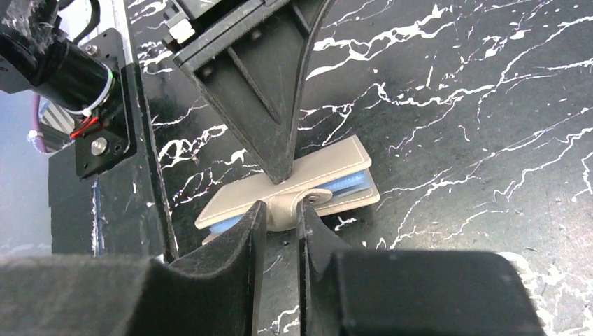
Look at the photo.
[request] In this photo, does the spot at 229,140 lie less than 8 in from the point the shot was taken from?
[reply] no
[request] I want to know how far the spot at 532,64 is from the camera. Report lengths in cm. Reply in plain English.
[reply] From the viewpoint of this photo, the spot at 532,64 is 20.7 cm away.
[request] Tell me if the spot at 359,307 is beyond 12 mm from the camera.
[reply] yes
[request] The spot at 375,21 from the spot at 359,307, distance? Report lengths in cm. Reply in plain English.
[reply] Measured in 3D, the distance from the spot at 375,21 to the spot at 359,307 is 27.9 cm.
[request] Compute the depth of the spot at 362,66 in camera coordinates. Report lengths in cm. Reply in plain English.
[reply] Along the camera's viewing axis, the spot at 362,66 is 24.9 cm out.
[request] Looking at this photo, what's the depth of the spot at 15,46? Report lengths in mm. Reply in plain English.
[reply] From the lens, the spot at 15,46 is about 238 mm away.
